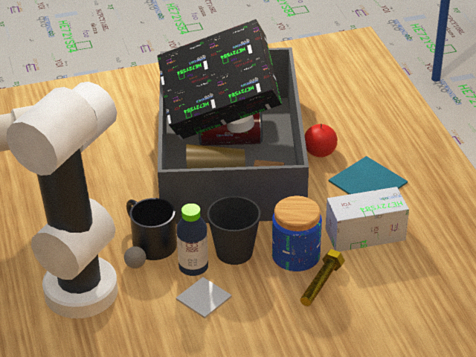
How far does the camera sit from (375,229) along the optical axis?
1.948 metres

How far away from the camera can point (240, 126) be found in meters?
2.103

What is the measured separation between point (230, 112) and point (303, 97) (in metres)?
0.293

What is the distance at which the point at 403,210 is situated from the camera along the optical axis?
1935mm

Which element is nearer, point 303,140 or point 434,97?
point 303,140

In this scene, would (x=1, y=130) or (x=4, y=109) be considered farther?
(x=4, y=109)

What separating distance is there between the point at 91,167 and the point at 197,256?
0.363m

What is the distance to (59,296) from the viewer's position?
183.6 centimetres

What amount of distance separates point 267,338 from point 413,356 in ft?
0.756

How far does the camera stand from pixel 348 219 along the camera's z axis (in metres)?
1.919

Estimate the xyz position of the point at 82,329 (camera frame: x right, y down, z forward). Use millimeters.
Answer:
(-251, 242, 1827)

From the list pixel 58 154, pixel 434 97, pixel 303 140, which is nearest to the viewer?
pixel 58 154

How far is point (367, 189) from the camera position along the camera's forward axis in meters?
2.084

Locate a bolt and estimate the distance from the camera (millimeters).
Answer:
(323,275), 1884 millimeters

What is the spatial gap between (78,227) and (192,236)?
0.203 m

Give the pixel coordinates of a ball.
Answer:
[134, 257]

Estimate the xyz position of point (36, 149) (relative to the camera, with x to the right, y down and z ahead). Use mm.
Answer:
(-291, -41, 1645)

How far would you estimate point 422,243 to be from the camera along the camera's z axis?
1.976m

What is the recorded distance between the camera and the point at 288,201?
1902mm
